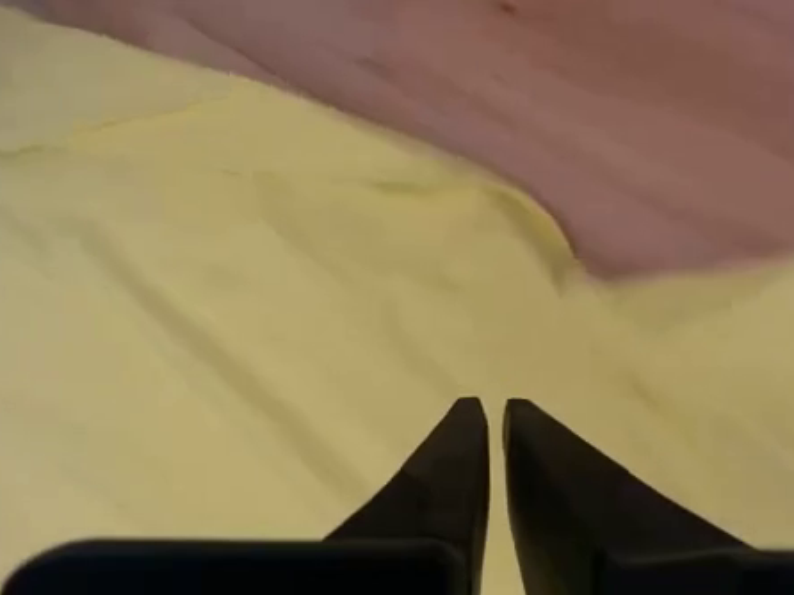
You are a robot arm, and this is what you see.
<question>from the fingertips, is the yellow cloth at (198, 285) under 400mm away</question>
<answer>yes</answer>
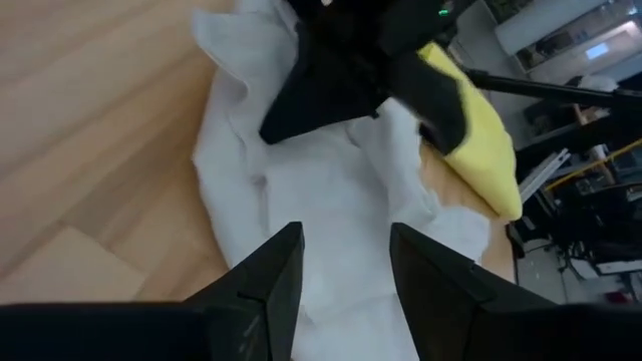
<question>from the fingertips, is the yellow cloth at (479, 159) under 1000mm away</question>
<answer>yes</answer>
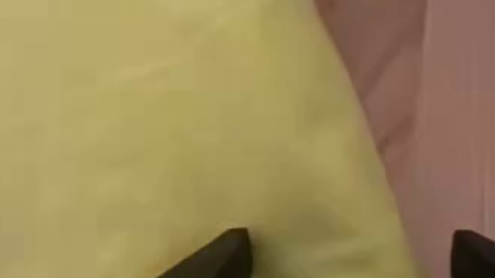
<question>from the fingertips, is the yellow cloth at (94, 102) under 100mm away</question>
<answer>yes</answer>
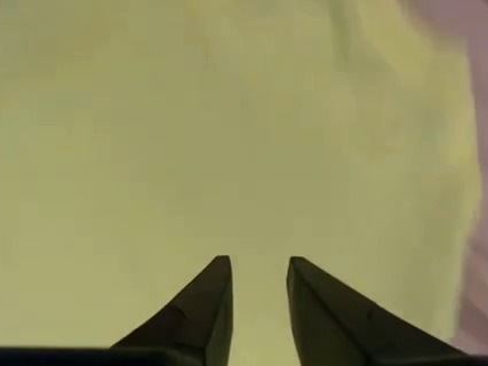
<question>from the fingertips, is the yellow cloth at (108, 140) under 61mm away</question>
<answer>no</answer>
